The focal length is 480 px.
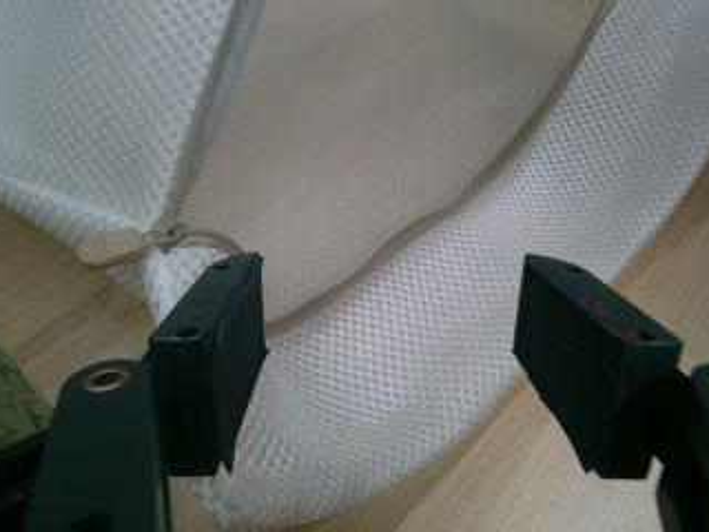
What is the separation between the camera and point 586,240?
0.239 metres

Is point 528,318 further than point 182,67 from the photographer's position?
No

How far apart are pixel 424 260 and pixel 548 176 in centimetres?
9.4

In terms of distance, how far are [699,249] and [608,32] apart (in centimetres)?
12.2

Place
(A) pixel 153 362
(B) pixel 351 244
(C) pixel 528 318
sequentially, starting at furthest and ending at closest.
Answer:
(B) pixel 351 244 → (C) pixel 528 318 → (A) pixel 153 362

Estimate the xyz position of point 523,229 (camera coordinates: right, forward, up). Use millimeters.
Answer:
(85, 243, 18)

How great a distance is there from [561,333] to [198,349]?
0.061 m

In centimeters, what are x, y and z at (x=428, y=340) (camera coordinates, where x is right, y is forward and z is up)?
(3.1, 20.2, -3.1)

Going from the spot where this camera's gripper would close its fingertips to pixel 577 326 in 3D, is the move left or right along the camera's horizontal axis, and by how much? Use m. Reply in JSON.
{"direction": "right", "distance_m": 0.030}

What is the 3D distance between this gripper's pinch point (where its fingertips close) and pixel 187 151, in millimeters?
73

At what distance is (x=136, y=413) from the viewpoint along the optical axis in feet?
0.193

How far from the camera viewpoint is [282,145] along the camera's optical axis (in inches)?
10.24

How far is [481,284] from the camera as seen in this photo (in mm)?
221

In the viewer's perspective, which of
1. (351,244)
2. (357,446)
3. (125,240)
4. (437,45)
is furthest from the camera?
(437,45)

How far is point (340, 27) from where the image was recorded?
1.045ft

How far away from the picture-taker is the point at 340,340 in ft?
0.648

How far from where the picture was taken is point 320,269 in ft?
0.712

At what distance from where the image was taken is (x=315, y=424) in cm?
17.2

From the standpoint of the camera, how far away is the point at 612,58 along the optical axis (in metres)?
0.248

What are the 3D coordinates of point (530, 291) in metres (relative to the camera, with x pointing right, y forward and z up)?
(0.035, 0.096, -0.005)

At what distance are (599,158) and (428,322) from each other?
13.3 cm

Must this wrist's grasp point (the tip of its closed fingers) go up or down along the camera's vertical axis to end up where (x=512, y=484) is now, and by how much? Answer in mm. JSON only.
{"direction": "down", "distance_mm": 71}

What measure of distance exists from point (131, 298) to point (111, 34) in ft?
0.336

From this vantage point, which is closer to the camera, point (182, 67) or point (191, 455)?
point (191, 455)

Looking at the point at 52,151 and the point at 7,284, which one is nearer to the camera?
the point at 52,151

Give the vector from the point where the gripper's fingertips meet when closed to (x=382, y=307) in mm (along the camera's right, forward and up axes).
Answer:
(4, 96, -10)
